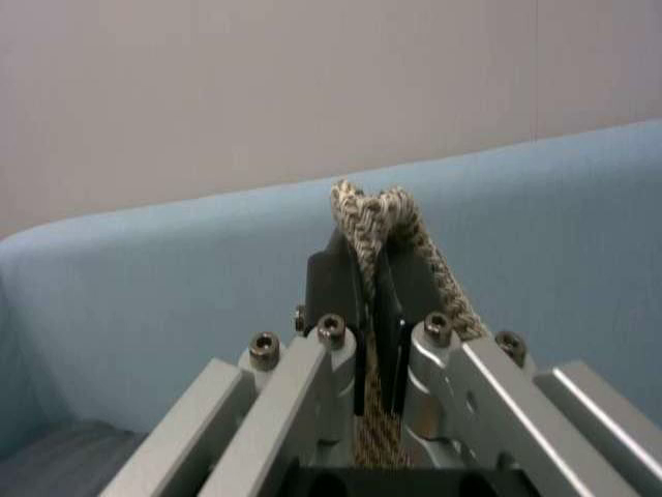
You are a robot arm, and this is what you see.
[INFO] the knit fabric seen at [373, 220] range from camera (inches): 4.7
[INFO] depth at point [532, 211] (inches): 17.6
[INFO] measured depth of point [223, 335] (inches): 23.7
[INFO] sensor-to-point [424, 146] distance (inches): 21.6
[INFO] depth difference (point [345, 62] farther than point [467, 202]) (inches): 3.2
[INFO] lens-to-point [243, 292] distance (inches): 22.5
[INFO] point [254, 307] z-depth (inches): 22.5
